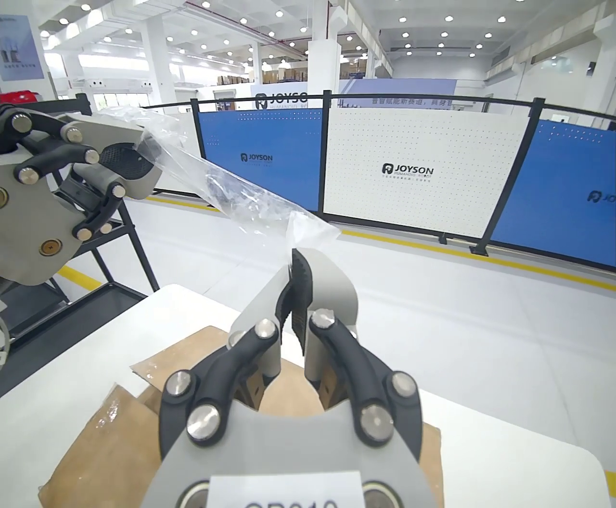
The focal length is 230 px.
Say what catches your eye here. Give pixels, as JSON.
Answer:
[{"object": "clear bag", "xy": [226, 190]}]

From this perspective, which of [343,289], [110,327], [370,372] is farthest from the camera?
[110,327]

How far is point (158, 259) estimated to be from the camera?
1710 mm

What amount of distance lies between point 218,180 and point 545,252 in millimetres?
2577

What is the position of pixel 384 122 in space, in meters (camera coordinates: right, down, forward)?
(0.692, -1.068, 1.889)

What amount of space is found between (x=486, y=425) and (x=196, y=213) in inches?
104.48

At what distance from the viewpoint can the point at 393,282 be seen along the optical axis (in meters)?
1.561

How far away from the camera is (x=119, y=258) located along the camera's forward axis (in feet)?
5.602

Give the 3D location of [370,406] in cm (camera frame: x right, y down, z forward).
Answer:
(1.8, 4.1, 6.1)

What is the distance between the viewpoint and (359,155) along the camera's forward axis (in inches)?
82.26

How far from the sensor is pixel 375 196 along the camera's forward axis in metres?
2.199

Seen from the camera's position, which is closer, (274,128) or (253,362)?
(253,362)

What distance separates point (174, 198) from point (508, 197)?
3.434m

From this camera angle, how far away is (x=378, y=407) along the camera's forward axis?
0.196 ft

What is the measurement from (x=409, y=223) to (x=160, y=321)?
214.0cm

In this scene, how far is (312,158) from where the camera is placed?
2.229 meters

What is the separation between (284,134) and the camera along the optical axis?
221.5 centimetres
